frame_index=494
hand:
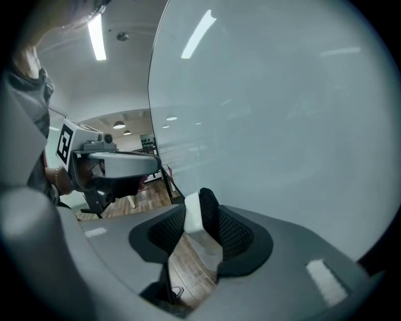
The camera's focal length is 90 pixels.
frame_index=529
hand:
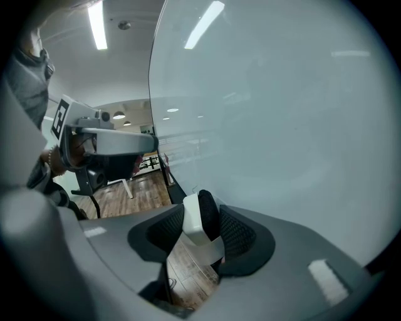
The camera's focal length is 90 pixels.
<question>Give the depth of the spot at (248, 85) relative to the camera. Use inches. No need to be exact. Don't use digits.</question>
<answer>three inches</answer>
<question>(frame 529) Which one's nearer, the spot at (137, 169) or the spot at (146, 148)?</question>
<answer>the spot at (146, 148)</answer>
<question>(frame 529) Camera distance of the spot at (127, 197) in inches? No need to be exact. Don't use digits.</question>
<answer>sixty-four inches</answer>
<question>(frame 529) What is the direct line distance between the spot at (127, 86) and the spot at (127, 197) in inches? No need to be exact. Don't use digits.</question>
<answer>one hundred fourteen inches</answer>
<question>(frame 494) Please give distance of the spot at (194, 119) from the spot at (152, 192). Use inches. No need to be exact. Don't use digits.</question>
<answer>ninety-two inches</answer>
